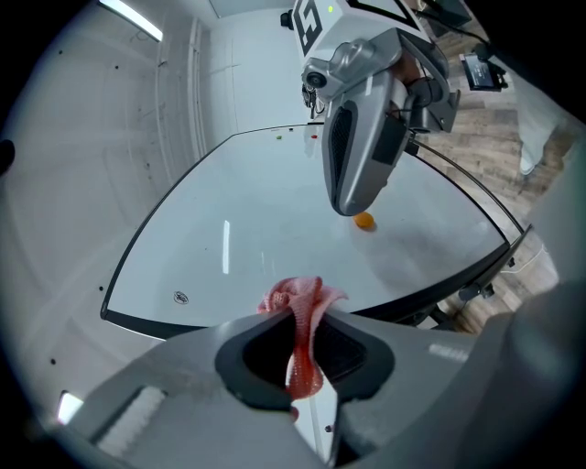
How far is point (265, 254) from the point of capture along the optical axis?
0.519 ft

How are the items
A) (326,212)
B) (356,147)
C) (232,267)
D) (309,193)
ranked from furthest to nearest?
(309,193) → (326,212) → (232,267) → (356,147)

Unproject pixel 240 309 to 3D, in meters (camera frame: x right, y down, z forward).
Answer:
(-0.053, 0.070, 0.118)

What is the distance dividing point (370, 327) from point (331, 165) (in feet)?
0.405

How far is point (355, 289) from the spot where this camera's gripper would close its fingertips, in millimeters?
50

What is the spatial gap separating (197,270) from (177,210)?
19.9cm

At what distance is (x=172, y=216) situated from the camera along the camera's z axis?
9.33 inches

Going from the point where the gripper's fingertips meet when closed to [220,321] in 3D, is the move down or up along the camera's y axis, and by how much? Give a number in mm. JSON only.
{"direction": "down", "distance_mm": 28}

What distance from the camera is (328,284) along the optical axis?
0.127 m

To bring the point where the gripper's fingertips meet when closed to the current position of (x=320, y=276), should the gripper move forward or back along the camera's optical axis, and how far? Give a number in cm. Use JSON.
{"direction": "forward", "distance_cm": 2.4}

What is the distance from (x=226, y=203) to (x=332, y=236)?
7.81 inches

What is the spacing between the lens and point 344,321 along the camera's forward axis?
2.79 inches

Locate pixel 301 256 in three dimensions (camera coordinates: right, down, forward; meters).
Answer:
(0.006, 0.023, 0.151)

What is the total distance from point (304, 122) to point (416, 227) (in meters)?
2.743

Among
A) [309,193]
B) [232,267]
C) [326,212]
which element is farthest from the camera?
[309,193]

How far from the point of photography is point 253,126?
6.719 feet

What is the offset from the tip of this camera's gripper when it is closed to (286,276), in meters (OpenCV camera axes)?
(-0.018, -0.013, 0.028)

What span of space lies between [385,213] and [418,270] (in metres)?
0.095

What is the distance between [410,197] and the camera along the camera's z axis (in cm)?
21.2

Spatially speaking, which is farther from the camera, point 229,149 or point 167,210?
point 229,149

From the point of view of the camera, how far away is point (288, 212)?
0.204 meters

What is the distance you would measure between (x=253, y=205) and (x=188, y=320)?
186 millimetres

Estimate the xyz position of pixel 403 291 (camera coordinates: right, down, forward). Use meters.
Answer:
(0.104, 0.054, 0.110)

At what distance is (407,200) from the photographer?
206mm

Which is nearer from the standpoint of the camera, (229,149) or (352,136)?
(352,136)

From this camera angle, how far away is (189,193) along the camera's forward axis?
29.1cm

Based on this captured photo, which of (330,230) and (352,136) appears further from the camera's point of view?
(330,230)
